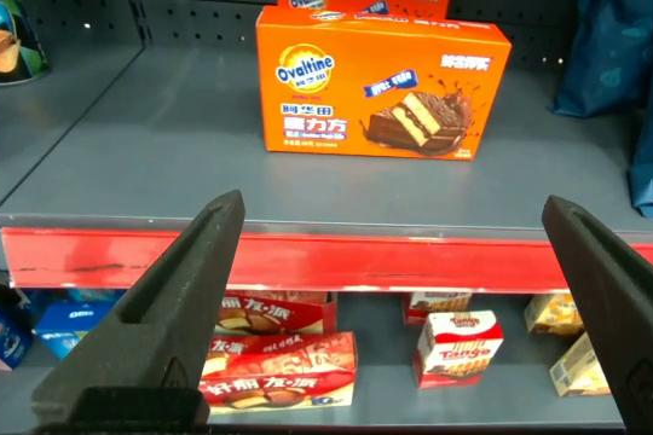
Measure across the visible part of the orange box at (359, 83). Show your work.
Actual span ~ 17.3 cm
Opposite edges: (261, 78), (495, 92)
Span in the image = sqrt((495 - 261)**2 + (92 - 78)**2) = 234 px
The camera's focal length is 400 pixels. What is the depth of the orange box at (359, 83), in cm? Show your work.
Depth = focal length * actual span / span in the image = 400 * 17.3 / 234 = 29.6 cm
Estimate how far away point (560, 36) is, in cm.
49.5
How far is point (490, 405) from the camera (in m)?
0.597
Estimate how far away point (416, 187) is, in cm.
30.7
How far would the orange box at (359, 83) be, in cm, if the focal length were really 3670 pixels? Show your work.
Depth = focal length * actual span / span in the image = 3670 * 17.3 / 234 = 271.3 cm
